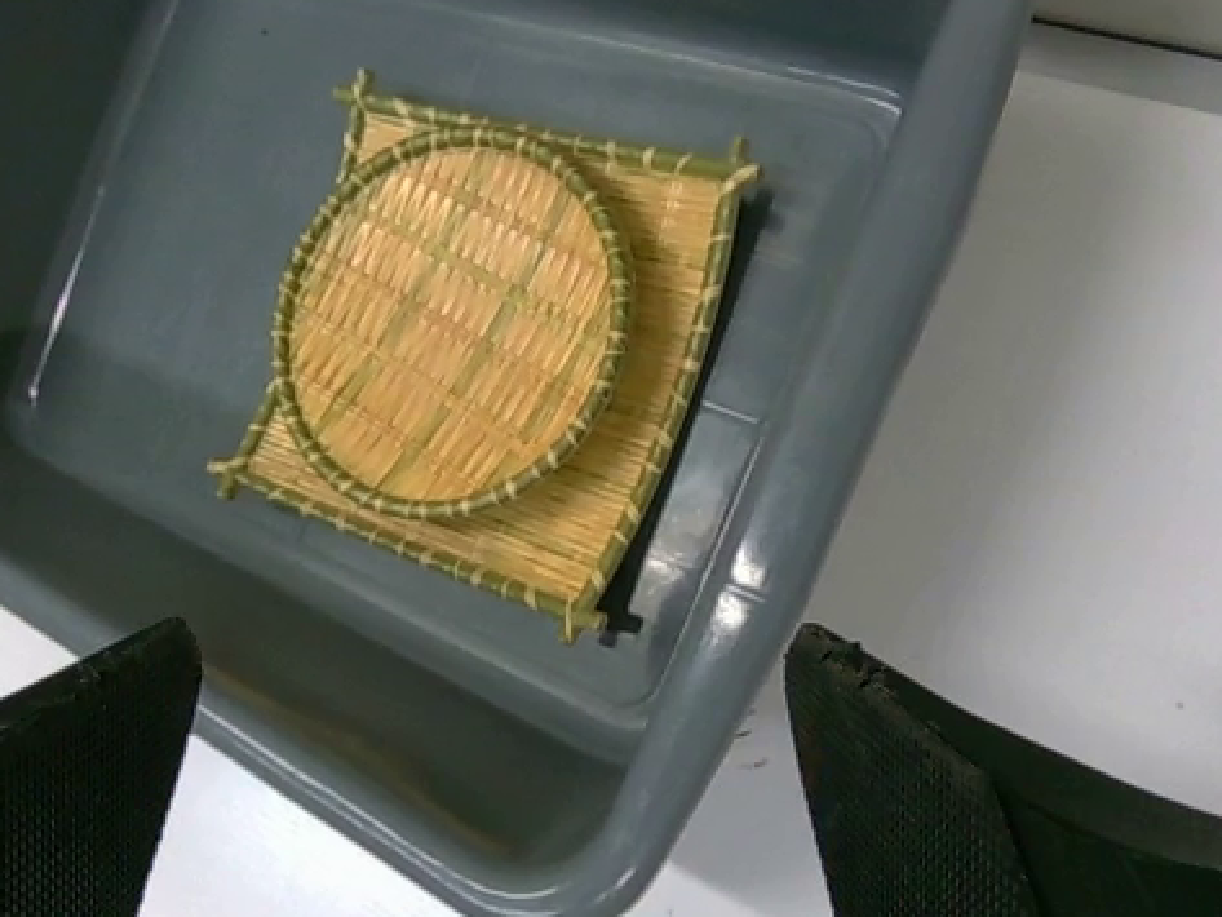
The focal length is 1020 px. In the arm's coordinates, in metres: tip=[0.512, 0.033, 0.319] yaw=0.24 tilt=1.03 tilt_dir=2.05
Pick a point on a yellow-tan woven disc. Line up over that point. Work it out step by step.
Yellow-tan woven disc: at (458, 288)
Going straight down, the gripper lands at: (714, 636)
Error right in the picture ≈ -0.138 m
Error up in the picture ≈ 0.156 m
Picture right, in the arm's axes = (cos(yaw), sin(yaw)) = (cos(0.24), sin(0.24)) = (0.971, 0.238)
Picture up, in the arm's axes = (-sin(yaw), cos(yaw)) = (-0.238, 0.971)
Move = error right × picture right + error up × picture up = -0.138 × (0.971, 0.238) + 0.156 × (-0.238, 0.971) = (-0.171, 0.119) m
Goal = tip + move = (0.512, 0.033) + (-0.171, 0.119) = (0.341, 0.152) m
Distance to move = √((-0.171)² + 0.119²) = 0.208 m
Already lined up (within 0.02 m)? 0.208 ≥ 0.02, so no
